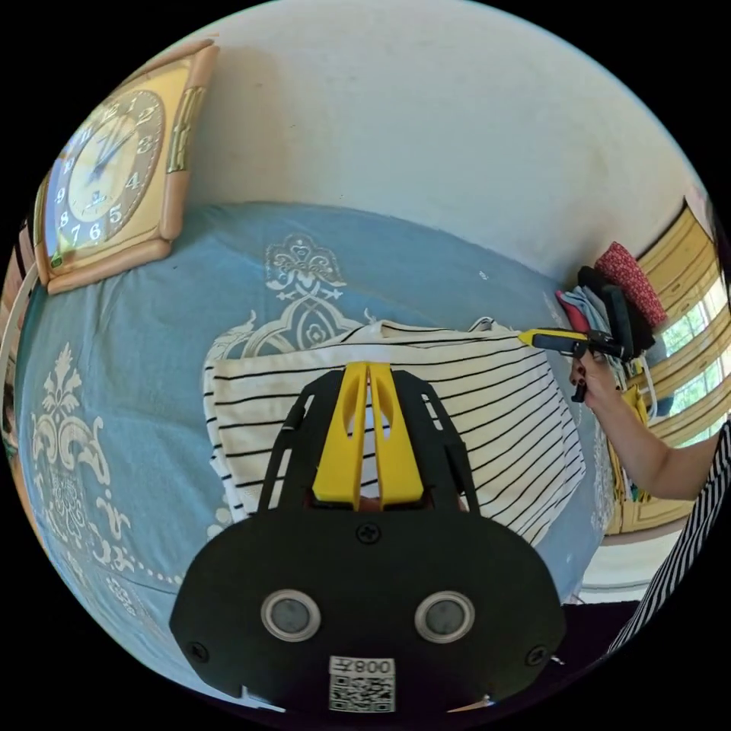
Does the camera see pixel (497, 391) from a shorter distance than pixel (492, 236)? yes
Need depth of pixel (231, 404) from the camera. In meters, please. approximately 0.177 m
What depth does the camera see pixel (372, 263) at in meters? approximately 0.317 m
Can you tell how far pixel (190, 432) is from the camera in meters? approximately 0.158 m
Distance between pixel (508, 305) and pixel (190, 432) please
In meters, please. approximately 0.605 m
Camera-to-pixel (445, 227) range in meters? approximately 0.456 m
